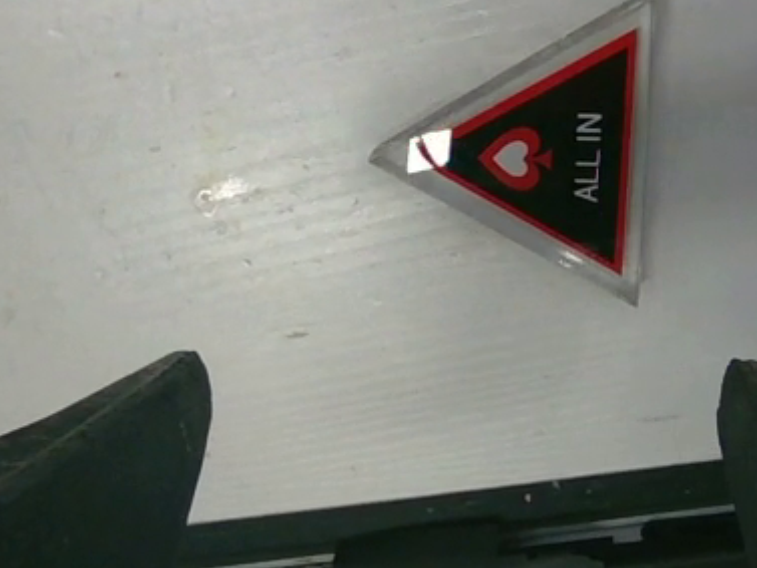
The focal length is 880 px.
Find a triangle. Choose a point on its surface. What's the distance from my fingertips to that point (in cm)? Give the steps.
Where the fingertips would meet: pixel (461, 372), depth ≈ 14.9 cm
Triangle: pixel (525, 151), depth ≈ 19.6 cm
Forward = object depth − fingertip depth = 19.6 − 14.9 = 4.7 cm
Right of the fingertips ≈ 1.3 cm
Down from the fingertips ≈ -4.4 cm
Total distance = √(forward² + right² + down²) = √(4.7² + 1.3² + (-4.4)²) = 6.6 cm
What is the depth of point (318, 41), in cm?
19.5
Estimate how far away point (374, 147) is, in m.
0.204
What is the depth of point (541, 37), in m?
0.190
